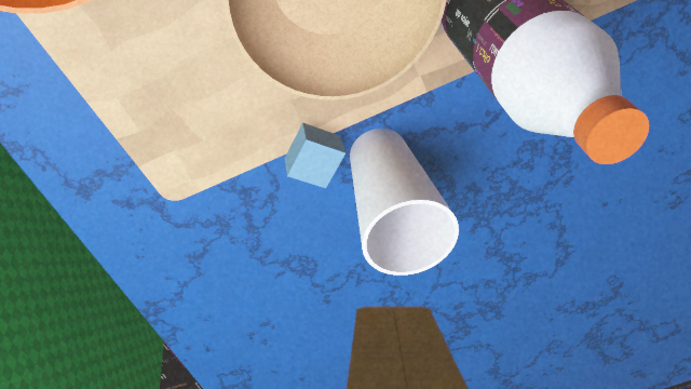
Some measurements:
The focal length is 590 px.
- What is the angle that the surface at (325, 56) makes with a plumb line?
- 45 deg
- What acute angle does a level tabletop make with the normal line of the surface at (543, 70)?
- 27 deg
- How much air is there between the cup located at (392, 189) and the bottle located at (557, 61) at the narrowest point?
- 3.0 inches
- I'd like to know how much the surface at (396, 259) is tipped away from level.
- 85 deg
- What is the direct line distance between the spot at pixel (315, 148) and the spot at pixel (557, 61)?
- 7.9 inches
